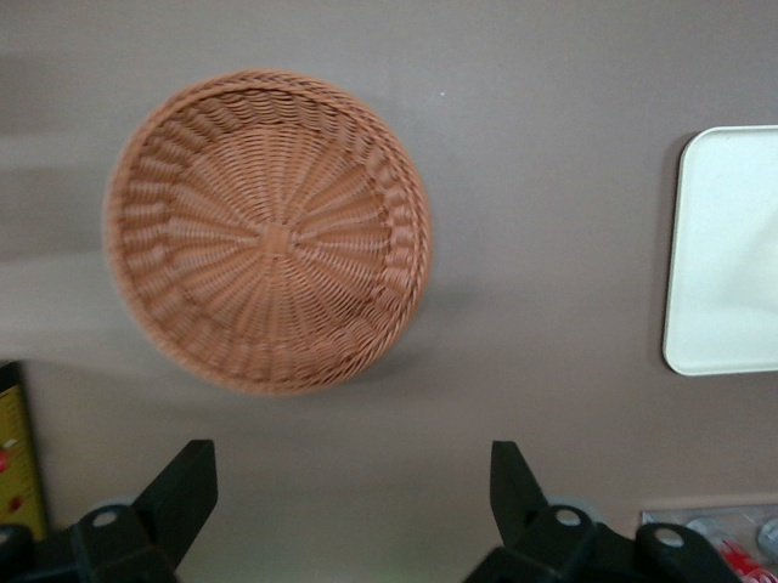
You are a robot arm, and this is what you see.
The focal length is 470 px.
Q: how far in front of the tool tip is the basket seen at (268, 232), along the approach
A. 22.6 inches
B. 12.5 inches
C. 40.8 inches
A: B
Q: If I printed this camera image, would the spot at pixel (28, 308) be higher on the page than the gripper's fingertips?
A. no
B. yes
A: B
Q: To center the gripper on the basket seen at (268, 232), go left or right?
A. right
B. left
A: B
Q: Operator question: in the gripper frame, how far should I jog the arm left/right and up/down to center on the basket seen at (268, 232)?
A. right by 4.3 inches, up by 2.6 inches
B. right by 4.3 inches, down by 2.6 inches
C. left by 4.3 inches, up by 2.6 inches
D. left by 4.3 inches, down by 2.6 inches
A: C
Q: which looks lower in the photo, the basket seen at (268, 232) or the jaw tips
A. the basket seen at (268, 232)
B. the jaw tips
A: B
